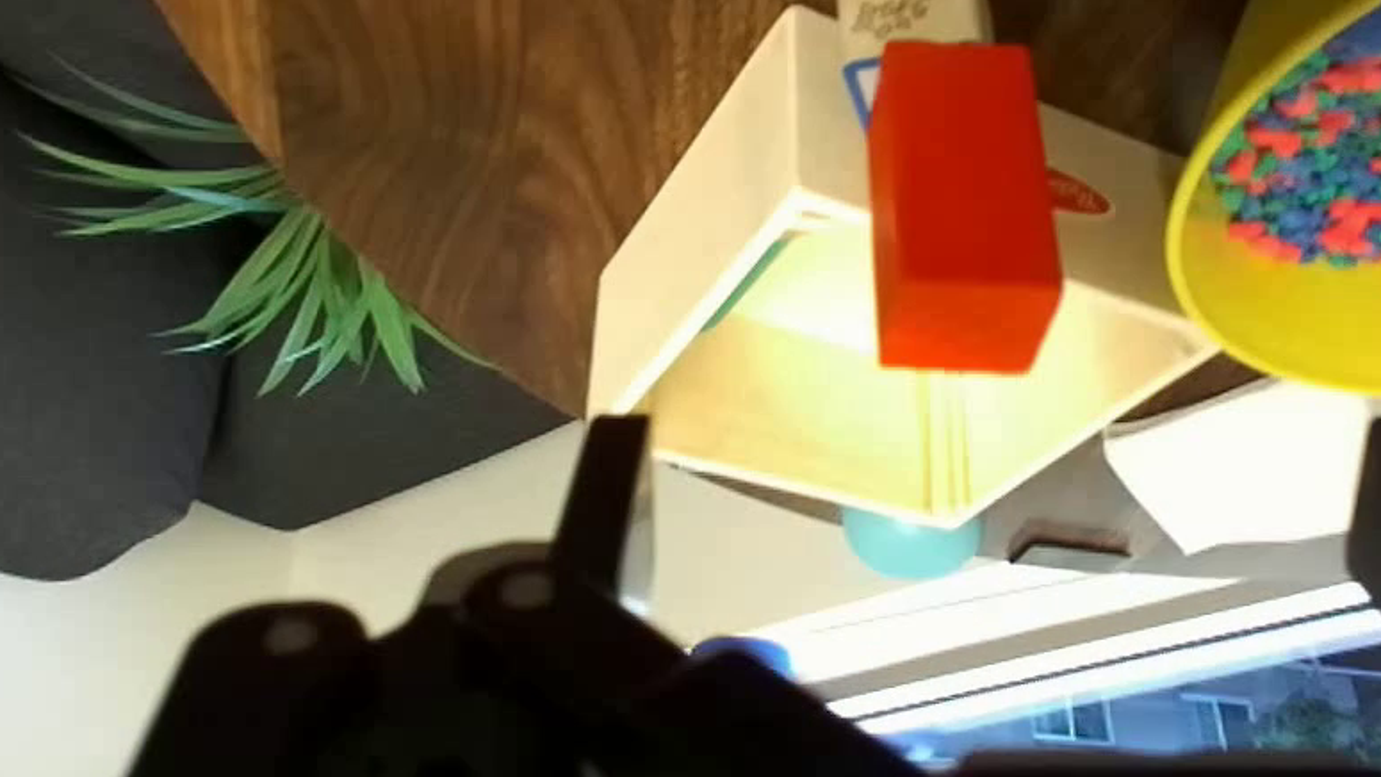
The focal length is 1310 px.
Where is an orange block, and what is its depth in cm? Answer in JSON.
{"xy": [963, 218], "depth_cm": 22.8}
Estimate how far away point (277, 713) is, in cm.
9.7
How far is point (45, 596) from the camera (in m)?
1.435
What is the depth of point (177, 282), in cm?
131.3
